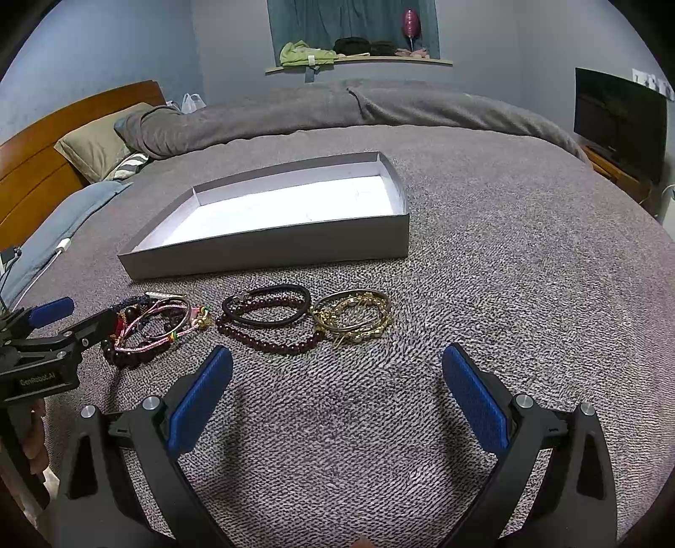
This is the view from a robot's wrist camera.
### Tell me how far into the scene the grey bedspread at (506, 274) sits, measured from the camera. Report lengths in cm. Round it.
Roughly 16 cm.

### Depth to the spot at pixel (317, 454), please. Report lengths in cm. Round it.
Roughly 10 cm.

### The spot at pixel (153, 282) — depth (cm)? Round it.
Roughly 22 cm.

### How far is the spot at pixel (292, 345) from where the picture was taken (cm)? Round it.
Roughly 14 cm.

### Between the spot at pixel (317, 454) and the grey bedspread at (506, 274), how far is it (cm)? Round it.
Roughly 17 cm.

